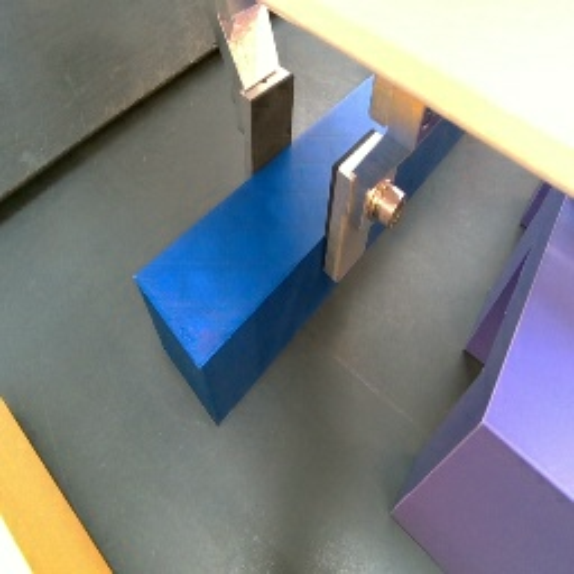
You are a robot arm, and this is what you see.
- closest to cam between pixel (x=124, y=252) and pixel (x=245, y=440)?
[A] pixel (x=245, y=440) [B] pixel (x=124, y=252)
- A
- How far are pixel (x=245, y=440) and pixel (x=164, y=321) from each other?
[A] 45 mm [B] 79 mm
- A
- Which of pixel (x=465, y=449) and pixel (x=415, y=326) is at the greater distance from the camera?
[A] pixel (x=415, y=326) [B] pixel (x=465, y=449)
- A
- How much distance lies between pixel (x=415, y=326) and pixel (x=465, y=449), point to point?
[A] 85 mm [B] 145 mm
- A
